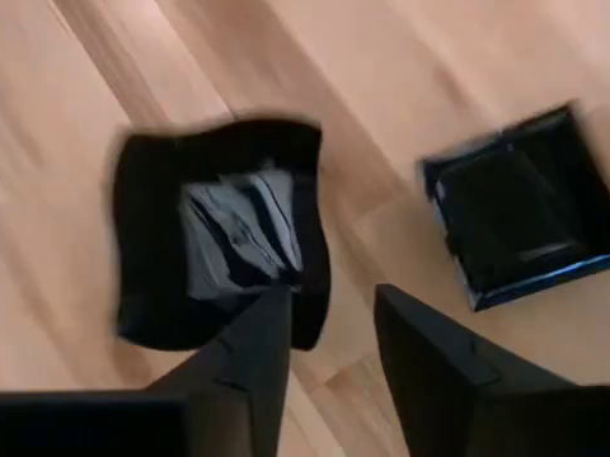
Euclidean distance the spot at pixel (118, 386) to the wavy plate at (151, 235) (m)	0.08
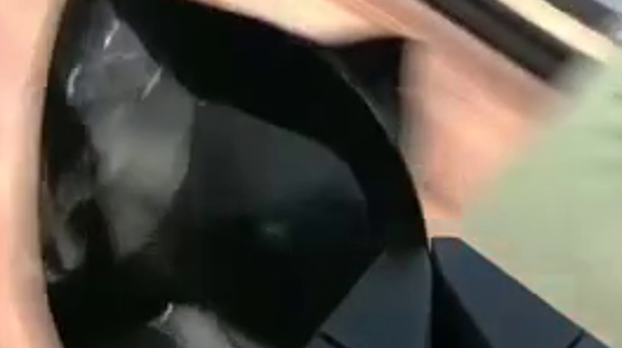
Euclidean distance the glossy black mini plate at (206, 203) to the spot at pixel (215, 90) (m)	0.02
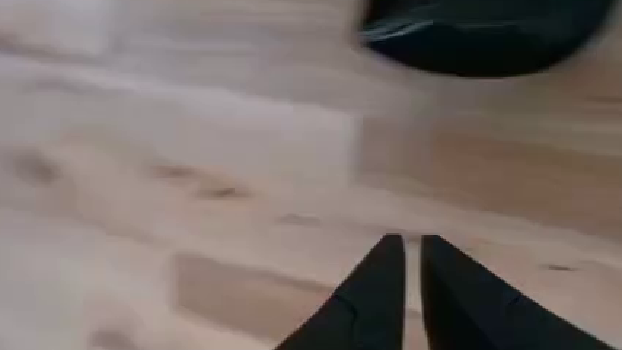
Euclidean distance the spot at pixel (616, 134) to the spot at pixel (437, 190) (m)	0.07
